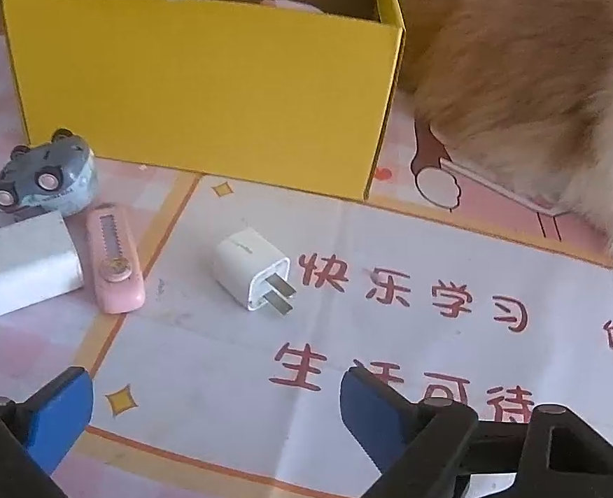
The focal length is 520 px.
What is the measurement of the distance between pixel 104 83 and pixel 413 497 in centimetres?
29.1

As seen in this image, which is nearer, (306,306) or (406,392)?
(406,392)

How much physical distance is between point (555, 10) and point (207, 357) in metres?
0.363

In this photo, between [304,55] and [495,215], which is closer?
[304,55]

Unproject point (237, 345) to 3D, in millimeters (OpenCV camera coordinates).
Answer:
(-32, 45, 241)

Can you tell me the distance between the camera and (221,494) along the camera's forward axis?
18.8 cm

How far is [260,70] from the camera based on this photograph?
272mm

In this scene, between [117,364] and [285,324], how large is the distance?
8.3 cm

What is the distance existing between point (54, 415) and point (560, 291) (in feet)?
0.968

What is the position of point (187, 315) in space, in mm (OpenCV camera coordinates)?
(-58, 33, 249)

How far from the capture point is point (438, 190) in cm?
35.3

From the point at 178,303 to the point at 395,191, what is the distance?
0.166 meters

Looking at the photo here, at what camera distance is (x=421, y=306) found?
276 millimetres

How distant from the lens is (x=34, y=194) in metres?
0.244

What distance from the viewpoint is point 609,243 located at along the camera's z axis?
33.5 centimetres

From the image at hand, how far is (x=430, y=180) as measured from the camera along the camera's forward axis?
361 mm

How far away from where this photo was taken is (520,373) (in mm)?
252

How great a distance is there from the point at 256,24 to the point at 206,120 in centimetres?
7.0

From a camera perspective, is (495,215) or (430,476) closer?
(430,476)

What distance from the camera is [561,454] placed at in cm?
7.9

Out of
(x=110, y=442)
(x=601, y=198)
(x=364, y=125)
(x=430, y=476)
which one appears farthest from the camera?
(x=601, y=198)

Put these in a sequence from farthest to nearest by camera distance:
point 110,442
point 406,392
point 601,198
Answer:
point 601,198
point 406,392
point 110,442

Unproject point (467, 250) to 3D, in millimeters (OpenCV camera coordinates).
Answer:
(100, 1, 313)
